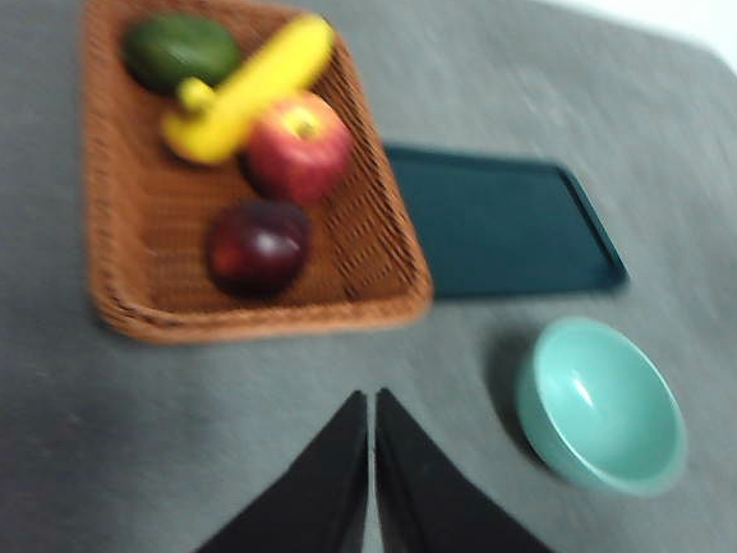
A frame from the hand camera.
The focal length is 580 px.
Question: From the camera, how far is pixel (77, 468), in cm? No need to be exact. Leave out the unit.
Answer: 30

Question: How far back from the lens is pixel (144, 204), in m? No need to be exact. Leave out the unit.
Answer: 0.38

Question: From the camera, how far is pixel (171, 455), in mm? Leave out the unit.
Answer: 317

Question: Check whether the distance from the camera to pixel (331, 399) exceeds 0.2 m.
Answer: yes

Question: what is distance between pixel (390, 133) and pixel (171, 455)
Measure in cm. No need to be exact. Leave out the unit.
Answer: 35

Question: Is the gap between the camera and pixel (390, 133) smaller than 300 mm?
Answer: no

